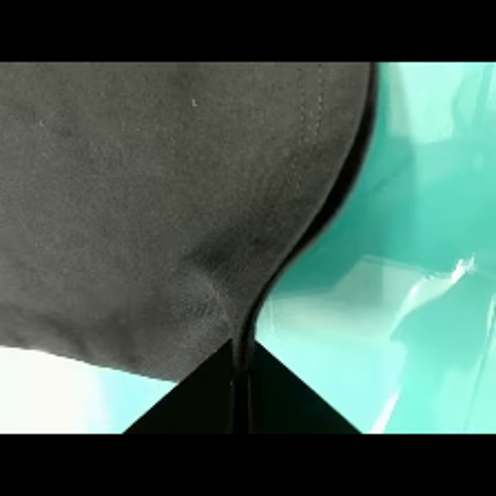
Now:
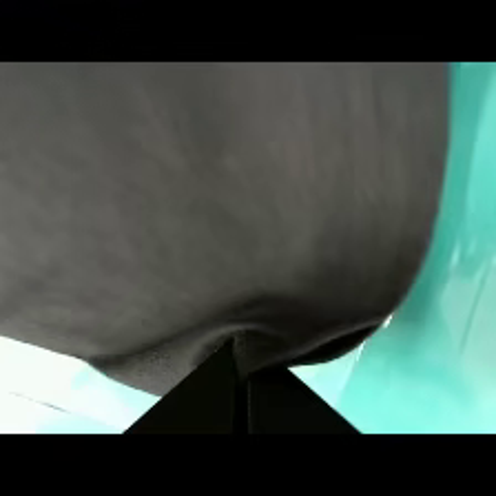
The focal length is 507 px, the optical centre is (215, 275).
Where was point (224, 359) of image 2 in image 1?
on the gripper
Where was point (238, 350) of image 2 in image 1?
on the gripper
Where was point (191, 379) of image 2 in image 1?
on the gripper
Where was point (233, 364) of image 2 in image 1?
on the gripper
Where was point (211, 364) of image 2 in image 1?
on the gripper
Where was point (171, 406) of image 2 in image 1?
on the gripper
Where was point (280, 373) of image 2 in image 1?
on the gripper
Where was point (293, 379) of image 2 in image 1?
on the gripper
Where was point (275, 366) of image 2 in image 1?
on the gripper
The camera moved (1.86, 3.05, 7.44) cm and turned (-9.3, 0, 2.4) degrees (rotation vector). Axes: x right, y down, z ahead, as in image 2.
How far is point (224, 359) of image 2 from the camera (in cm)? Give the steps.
In image 1: it moves with the camera, so can't triangulate
Depth ≈ 14.6 cm
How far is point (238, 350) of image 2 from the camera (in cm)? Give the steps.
In image 1: it moves with the camera, so can't triangulate
Depth ≈ 15.4 cm
